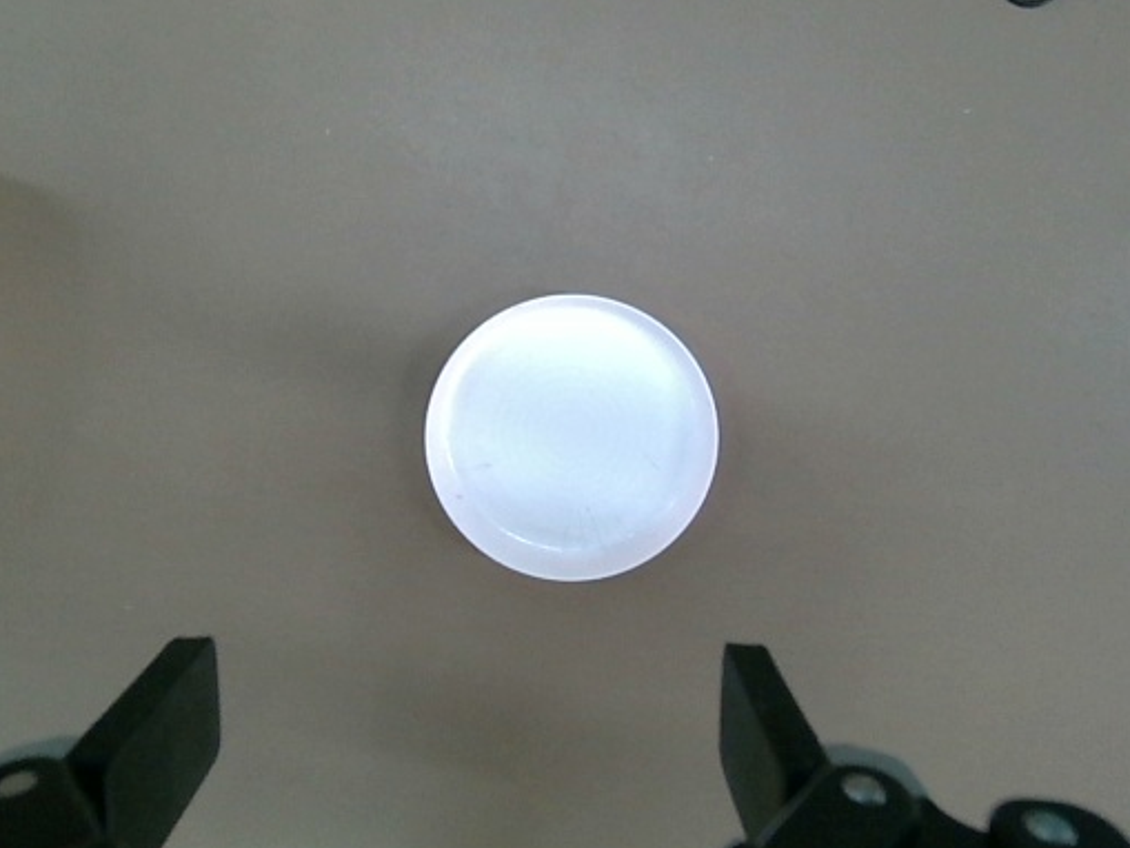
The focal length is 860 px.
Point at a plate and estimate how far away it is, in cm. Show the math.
Location: (569, 420)
Endpoints: (425, 438), (718, 438)
Span in pixels = 718 - 425 = 293 px
Physical span: about 18.6 cm
Depth = focal length * physical span / span in pixels = 860 * 18.6 / 293 = 54.6 cm
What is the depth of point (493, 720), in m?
0.588
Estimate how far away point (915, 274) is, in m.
0.542
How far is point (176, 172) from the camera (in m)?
0.548
